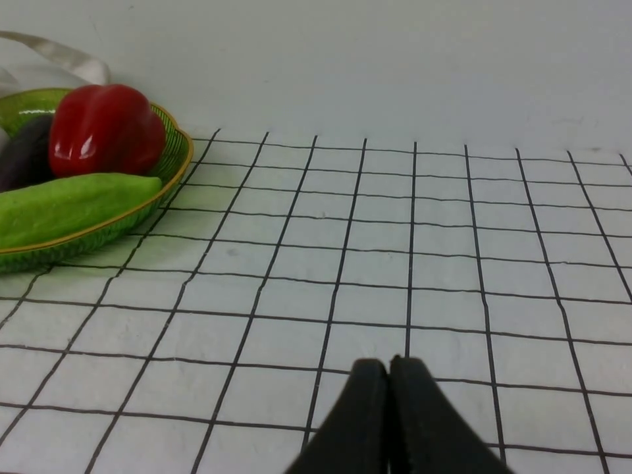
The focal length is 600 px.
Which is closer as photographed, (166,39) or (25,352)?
(25,352)

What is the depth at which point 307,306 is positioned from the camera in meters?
0.407

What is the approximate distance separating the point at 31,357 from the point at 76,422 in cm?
6.5

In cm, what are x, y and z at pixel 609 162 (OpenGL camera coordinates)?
(29.1, 7.4, -57.4)

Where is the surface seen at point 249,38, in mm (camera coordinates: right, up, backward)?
(-62, 187, -576)

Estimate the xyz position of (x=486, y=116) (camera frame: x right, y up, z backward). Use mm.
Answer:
(171, 121, -591)

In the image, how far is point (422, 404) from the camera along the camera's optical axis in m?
0.093

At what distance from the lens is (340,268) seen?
1.446 ft

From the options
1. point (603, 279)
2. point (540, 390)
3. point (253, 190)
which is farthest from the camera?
point (253, 190)

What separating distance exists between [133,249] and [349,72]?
0.267 metres

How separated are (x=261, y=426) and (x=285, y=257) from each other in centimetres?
15.7

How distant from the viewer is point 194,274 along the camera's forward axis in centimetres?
43.8

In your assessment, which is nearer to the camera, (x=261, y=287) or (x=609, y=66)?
(x=261, y=287)

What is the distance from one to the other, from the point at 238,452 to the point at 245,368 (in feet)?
0.195

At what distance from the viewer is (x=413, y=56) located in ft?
1.847

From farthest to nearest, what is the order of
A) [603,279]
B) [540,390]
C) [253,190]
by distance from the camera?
[253,190] > [603,279] > [540,390]

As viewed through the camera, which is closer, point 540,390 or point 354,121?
point 540,390

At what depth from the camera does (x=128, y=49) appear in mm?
601

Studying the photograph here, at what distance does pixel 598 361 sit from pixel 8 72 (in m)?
0.582

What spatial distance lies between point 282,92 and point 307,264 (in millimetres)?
231

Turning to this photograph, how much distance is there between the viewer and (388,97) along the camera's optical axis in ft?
1.944

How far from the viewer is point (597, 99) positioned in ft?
1.849

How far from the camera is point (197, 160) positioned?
0.589 meters
